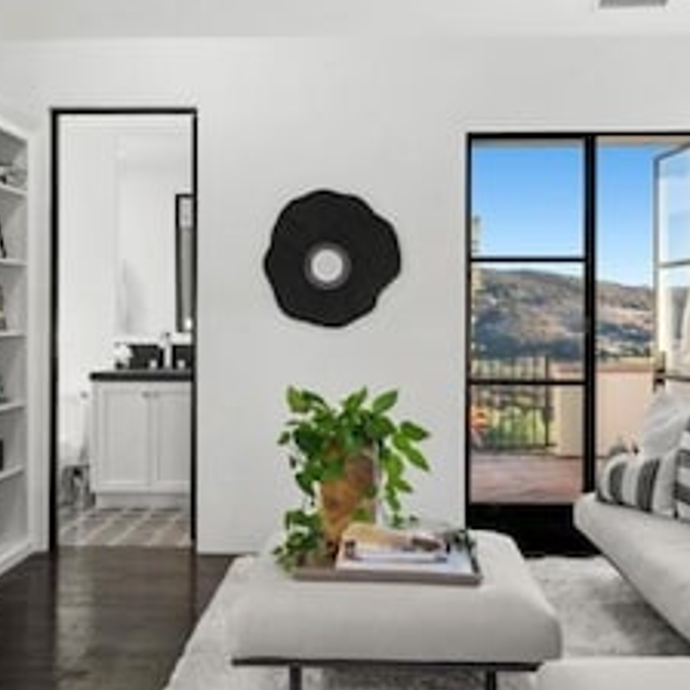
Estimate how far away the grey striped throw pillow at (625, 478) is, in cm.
419.1
